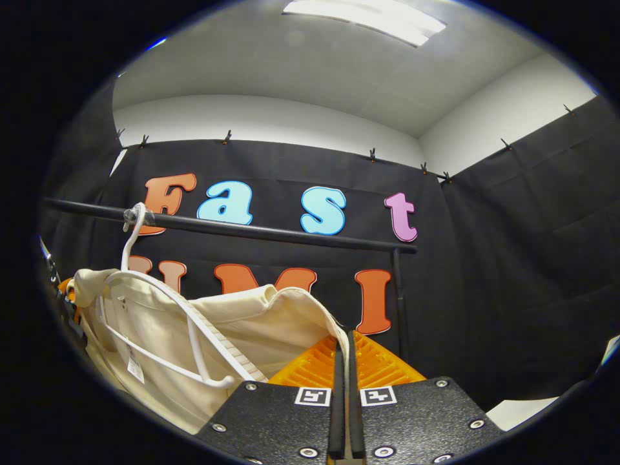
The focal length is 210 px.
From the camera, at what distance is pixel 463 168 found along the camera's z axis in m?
1.487

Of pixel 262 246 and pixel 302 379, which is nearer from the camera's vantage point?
pixel 302 379

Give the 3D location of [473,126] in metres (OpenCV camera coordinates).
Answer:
(1.544, -1.227, 1.297)

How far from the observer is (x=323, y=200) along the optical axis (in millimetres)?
926

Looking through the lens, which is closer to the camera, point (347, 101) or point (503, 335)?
point (503, 335)

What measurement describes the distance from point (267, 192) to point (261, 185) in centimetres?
4.9

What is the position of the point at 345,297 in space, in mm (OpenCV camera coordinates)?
(137, 293, 777)

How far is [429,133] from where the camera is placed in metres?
1.929

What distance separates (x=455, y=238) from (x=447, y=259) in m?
0.239

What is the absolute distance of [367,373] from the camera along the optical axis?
3.12 inches

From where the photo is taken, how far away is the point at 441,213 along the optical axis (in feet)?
3.587

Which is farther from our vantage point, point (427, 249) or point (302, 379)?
point (427, 249)

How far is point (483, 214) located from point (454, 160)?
1.023 m

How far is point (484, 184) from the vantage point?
37.32 inches

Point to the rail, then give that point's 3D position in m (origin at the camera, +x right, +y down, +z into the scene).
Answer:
(263, 232), at (-0.060, 0.000, 0.263)

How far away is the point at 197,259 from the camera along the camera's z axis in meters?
0.724

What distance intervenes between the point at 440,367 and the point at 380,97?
8.851 feet

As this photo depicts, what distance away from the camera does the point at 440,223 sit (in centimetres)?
105.2
